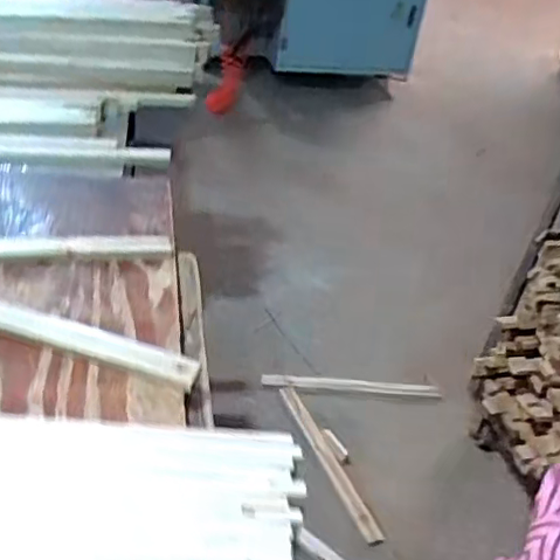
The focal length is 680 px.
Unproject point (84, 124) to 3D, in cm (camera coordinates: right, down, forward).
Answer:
(-41.9, -33.2, 143.1)

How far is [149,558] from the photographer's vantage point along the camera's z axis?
0.548m

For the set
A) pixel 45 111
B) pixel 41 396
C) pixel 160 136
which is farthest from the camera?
pixel 160 136

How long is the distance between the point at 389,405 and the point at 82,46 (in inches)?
48.45

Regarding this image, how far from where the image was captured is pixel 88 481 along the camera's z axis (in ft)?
1.953

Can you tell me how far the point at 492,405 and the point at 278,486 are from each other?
1051 mm

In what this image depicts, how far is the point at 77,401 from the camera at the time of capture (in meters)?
0.705

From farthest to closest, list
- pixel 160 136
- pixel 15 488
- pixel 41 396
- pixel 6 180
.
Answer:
pixel 160 136
pixel 6 180
pixel 41 396
pixel 15 488

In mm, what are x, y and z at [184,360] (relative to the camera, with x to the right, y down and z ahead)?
(-113, 95, 785)

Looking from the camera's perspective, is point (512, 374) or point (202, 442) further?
point (512, 374)

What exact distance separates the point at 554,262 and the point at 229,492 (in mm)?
1042

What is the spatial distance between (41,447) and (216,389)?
115.3 centimetres

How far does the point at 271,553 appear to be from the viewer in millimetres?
574

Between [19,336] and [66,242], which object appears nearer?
[19,336]

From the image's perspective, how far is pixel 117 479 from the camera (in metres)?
0.598

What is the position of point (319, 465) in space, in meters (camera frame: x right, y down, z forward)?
(0.091, 0.437, 1.586)

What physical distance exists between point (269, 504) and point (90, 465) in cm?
17.0

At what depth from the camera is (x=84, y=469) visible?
60.4cm

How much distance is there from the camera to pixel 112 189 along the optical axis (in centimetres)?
121.8

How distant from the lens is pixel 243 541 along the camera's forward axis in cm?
57.8

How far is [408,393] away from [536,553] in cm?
148.6

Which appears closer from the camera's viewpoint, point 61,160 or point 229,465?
point 229,465

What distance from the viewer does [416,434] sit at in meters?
1.718
